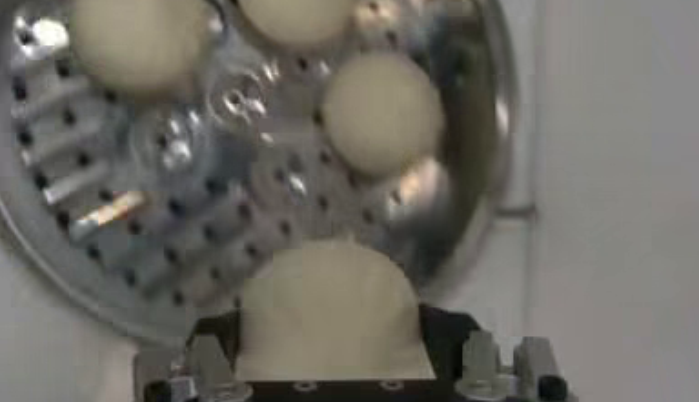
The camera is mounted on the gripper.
Prompt: Tell me the distance from the camera to point (439,40). I need it in cm. Tell me briefly.
Response: The image puts point (439,40) at a depth of 37.9 centimeters.

Prompt: Find the depth of point (565,268). I need it in cm. Tell me briefly.
Response: Point (565,268) lies at roughly 57.9 centimeters from the camera.

Prompt: Which would the camera see as farther away: point (142,299) or point (581,359)? Answer in a sentence.
Response: Of point (142,299) and point (581,359), the more distant from the viewpoint is point (581,359).

Prompt: I'm trying to tell which is farther from the camera, point (597,100) or point (401,84). Answer in a sentence.
Response: Looking at point (597,100) and point (401,84), the one further back is point (597,100).

Prompt: How far is point (636,99) from where the picture was taken (cm)? Tell me briefly.
Response: Along the camera's viewing axis, point (636,99) is 53.5 centimeters out.

